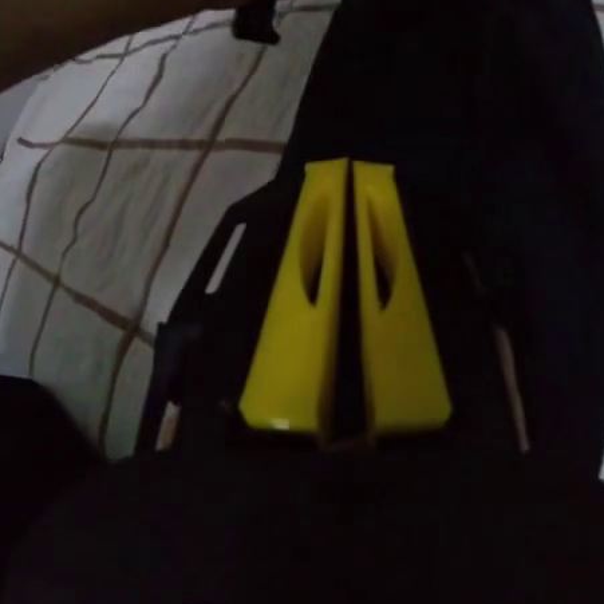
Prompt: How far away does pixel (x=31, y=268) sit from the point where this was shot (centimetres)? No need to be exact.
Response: About 54 centimetres.

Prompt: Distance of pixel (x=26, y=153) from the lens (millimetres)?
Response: About 625 millimetres.

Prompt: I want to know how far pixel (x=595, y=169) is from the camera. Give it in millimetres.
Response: About 174 millimetres.

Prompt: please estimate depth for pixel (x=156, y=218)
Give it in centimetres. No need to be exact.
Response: About 41 centimetres.

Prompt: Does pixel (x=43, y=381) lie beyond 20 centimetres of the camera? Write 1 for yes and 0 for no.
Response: 1

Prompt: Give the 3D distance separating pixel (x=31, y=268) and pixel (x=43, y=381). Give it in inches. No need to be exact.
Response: About 7 inches.

